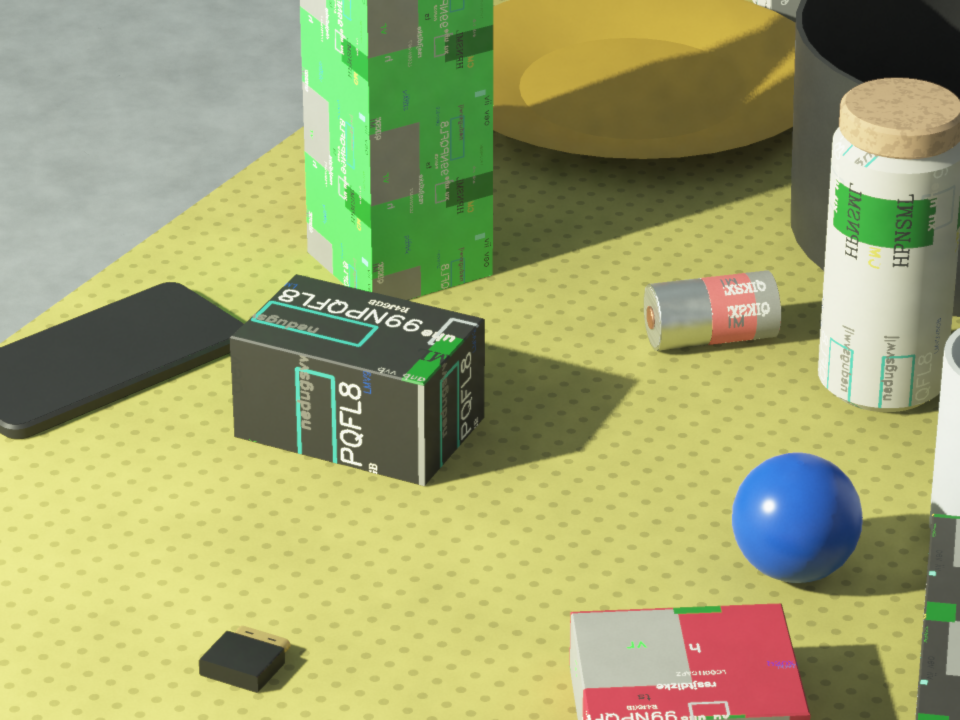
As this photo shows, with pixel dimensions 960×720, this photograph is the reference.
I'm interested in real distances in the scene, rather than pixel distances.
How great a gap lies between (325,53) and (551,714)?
40.1 cm

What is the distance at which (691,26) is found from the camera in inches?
74.38

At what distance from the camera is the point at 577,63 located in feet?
6.10

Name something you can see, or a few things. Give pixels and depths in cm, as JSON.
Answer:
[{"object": "plug", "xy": [244, 658], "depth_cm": 136.4}, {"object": "battery", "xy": [712, 310], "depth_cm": 157.8}]

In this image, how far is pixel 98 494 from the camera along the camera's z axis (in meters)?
1.49

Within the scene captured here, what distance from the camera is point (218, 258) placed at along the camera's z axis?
1.67 m

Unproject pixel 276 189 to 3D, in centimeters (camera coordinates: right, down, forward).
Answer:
(-10.9, -9.1, 173.7)

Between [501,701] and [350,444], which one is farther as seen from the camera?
[350,444]

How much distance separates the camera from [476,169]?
5.316ft

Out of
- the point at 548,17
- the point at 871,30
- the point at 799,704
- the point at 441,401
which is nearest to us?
the point at 799,704

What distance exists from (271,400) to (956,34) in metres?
0.47

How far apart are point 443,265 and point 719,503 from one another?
23.2 centimetres

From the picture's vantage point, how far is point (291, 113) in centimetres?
347.0

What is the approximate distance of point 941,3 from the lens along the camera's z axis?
1742 millimetres

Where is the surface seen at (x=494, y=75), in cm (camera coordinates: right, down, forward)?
(0.8, -16.0, 183.4)

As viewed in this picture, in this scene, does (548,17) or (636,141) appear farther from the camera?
(548,17)

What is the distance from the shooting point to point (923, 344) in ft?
5.00

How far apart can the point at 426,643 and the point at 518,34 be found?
1.900ft
